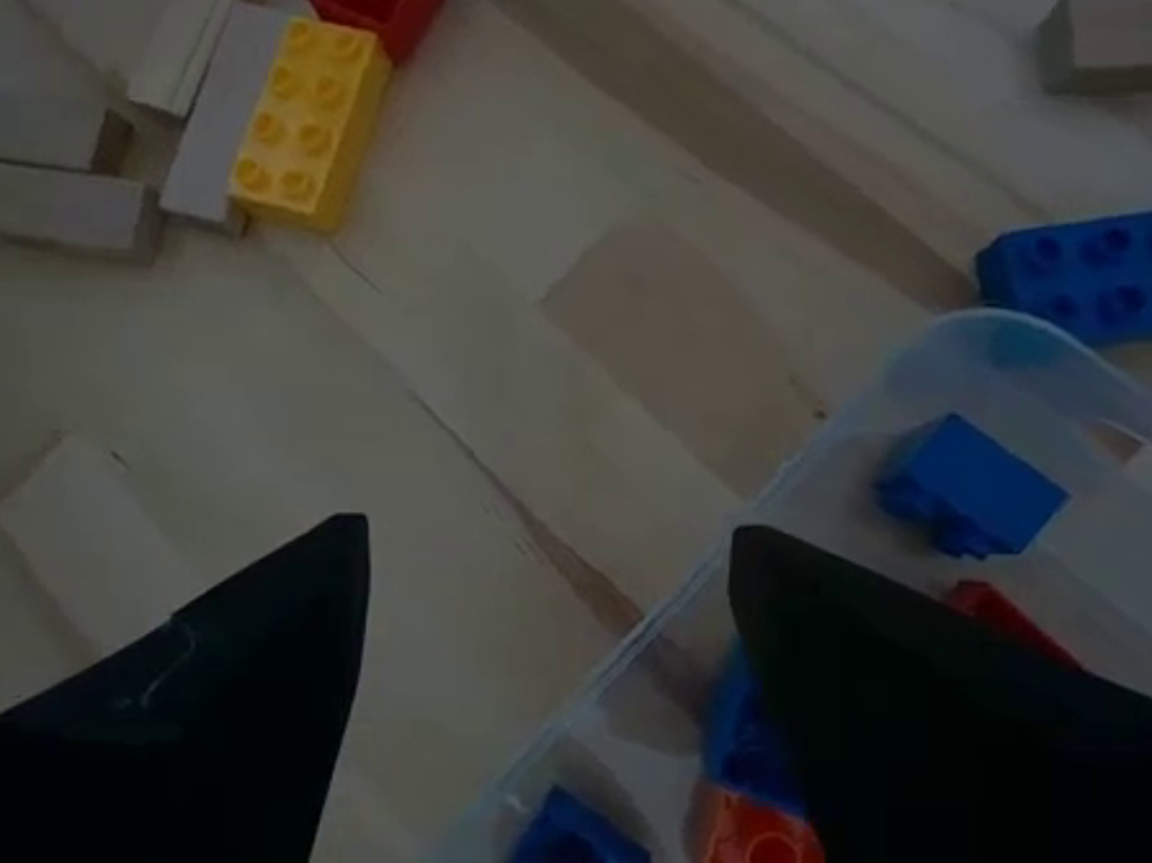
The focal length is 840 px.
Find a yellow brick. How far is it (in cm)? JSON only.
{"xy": [305, 142], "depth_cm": 26.4}
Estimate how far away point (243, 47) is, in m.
0.278
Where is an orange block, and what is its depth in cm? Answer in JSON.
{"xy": [740, 825], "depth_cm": 20.8}
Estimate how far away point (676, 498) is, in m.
0.247
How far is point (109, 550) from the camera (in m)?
0.276
